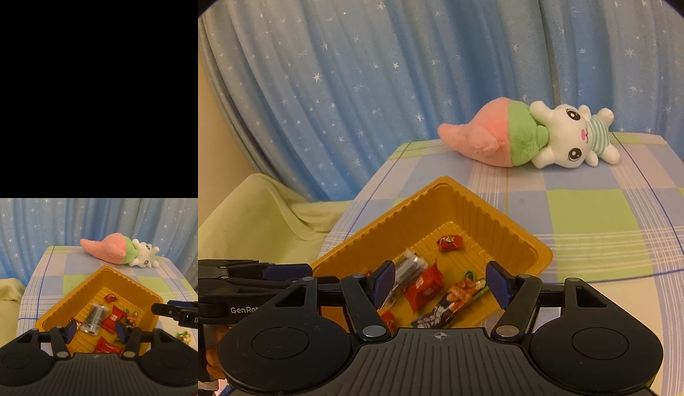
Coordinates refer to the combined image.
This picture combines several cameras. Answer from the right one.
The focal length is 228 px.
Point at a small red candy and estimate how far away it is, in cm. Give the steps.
Position in the image: (449, 243)
Edges: (437, 245), (462, 240)
Size in the image = √((462 - 437)² + (245 - 240)²) = 25 px
True size ≈ 3.7 cm
Depth = focal length × true size / size in the image = 228 × 3.7 / 25 = 33.7 cm
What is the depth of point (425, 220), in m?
0.352
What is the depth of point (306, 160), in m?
0.932
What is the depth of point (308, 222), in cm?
101.0
